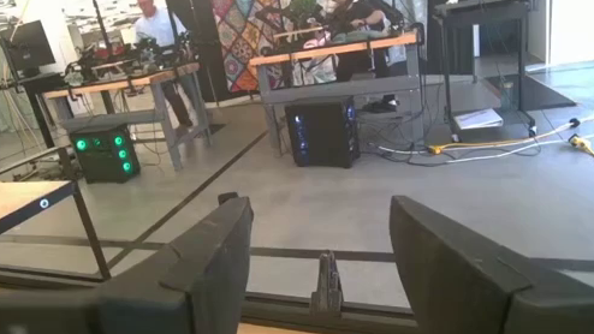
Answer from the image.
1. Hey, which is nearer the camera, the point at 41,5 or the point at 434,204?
The point at 434,204
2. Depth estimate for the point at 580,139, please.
About 2.5 m
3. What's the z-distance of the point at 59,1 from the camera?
About 3.3 m
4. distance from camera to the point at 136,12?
About 3.4 m
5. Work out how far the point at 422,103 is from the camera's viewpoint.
About 3.0 m
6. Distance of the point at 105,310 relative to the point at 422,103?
About 3.1 m
